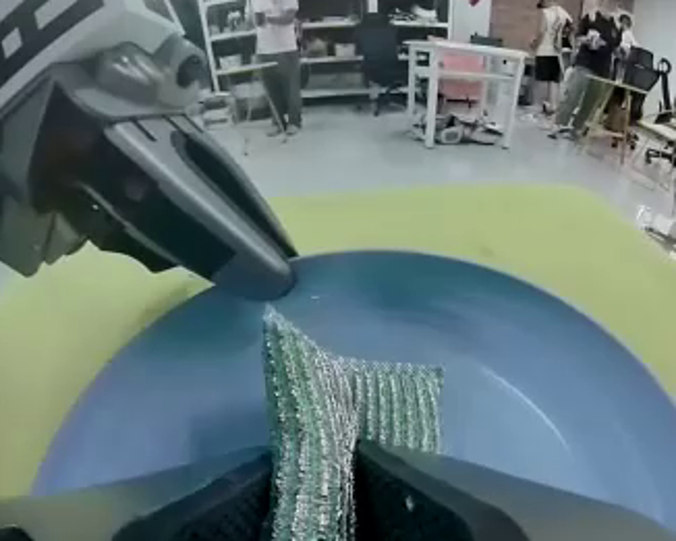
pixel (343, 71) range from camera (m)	3.535
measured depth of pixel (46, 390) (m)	0.146
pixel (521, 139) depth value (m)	2.729
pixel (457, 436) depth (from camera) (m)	0.119
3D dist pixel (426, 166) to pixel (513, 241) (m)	2.205
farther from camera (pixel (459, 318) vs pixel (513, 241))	pixel (513, 241)
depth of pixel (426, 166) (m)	2.243
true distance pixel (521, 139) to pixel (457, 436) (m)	3.423
